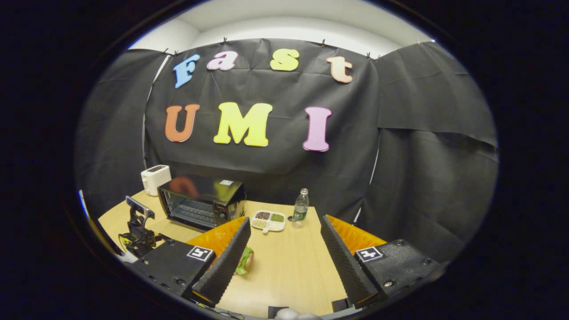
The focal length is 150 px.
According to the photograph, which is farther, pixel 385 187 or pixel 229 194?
pixel 385 187

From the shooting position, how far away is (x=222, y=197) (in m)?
0.472

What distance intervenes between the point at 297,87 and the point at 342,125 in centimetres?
38.7

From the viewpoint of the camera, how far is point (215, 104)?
765 millimetres

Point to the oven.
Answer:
[200,202]

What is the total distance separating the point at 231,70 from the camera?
719 mm

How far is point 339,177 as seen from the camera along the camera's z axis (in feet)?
2.858

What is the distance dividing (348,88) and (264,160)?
77.7cm

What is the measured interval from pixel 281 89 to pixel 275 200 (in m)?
0.805

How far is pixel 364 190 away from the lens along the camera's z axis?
0.886 metres

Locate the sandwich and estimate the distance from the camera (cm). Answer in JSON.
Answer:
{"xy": [246, 261], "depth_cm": 29.3}

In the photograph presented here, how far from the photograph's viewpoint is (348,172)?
0.864 metres

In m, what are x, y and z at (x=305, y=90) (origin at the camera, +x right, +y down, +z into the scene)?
(0.121, -0.507, 0.770)

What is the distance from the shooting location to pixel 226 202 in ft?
1.470

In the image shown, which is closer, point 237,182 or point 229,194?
point 229,194

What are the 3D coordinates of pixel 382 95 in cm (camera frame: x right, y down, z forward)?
(69.2, -54.2, 71.7)

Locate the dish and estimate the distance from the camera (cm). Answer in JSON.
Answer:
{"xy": [268, 221], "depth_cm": 61.5}

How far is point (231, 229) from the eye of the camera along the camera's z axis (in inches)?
4.44

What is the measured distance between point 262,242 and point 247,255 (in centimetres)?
17.6

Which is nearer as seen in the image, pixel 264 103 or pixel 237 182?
pixel 237 182
